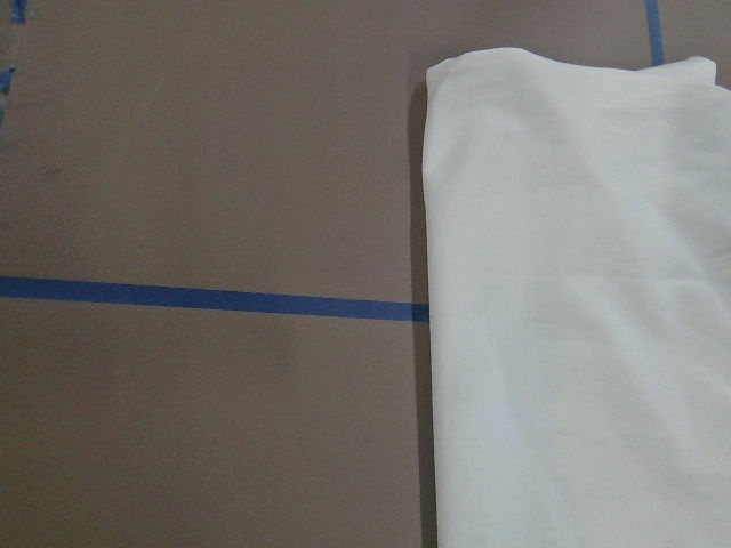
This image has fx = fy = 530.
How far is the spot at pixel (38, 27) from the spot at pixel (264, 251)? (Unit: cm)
About 17.1 centimetres
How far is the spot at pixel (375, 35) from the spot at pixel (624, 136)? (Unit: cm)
About 16.7 centimetres
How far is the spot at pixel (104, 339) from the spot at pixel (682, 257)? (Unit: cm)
About 33.0 centimetres
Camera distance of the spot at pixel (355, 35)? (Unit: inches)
About 12.5 inches
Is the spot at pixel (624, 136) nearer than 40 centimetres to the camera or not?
Yep
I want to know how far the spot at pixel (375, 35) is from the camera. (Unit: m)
About 0.321 metres
